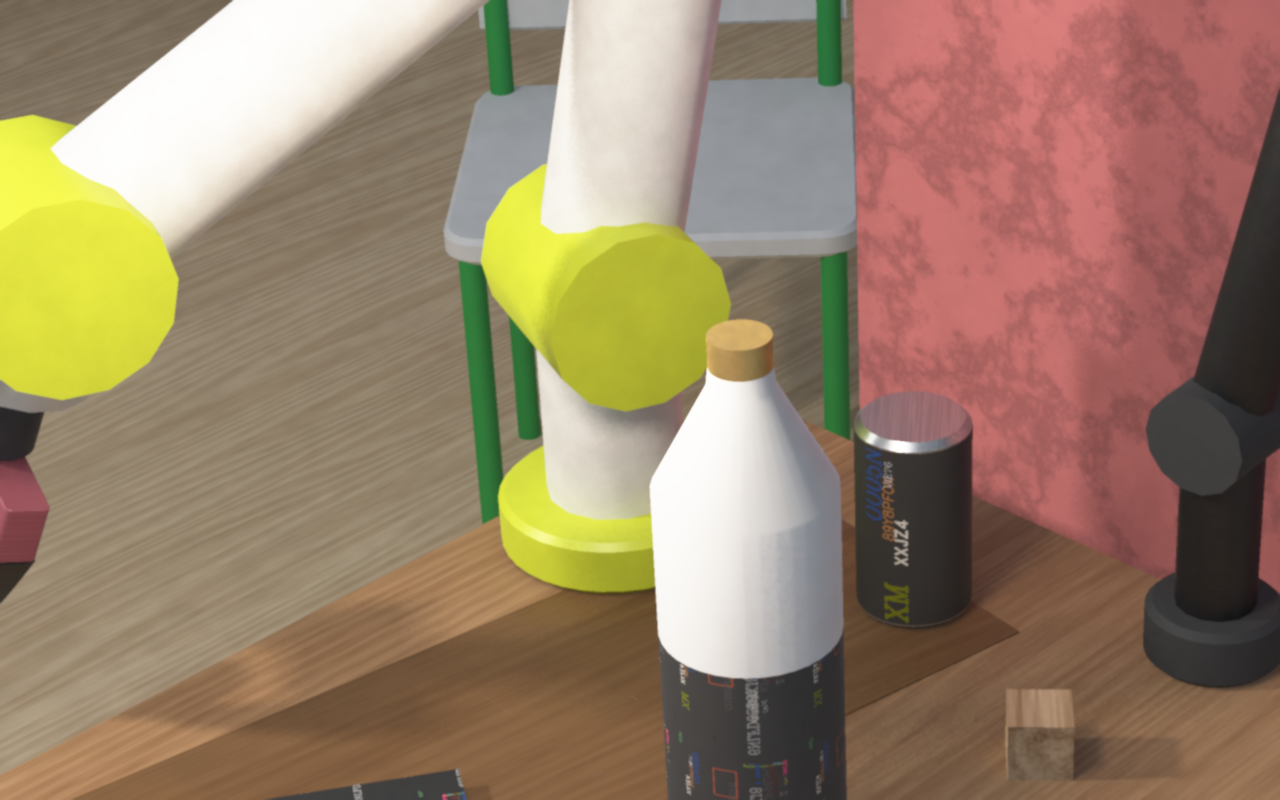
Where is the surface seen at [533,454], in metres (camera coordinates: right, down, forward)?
(-0.065, 0.033, 1.752)

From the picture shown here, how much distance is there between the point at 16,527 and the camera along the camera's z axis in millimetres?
1495

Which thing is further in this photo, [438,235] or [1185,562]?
[438,235]

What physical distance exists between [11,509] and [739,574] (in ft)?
1.371

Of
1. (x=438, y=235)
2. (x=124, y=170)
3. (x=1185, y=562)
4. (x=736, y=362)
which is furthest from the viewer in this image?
(x=438, y=235)

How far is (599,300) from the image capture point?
62.44 inches

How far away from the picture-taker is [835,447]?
71.39 inches

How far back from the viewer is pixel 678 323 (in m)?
1.613

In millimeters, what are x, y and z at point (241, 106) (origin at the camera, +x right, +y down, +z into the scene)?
(-201, -148, 1445)

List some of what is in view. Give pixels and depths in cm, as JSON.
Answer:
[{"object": "block", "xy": [1039, 734], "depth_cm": 148.5}, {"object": "can", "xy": [913, 509], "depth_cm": 158.4}]

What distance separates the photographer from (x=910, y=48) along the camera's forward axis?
183.4 cm

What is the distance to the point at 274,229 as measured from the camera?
13.493ft

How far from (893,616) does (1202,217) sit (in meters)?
0.312

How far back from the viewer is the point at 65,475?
11.558 ft

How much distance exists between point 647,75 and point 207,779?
44.7 centimetres

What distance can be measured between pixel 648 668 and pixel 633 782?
10.6 centimetres

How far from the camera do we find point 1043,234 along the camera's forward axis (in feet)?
5.933

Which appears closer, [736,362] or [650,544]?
[736,362]
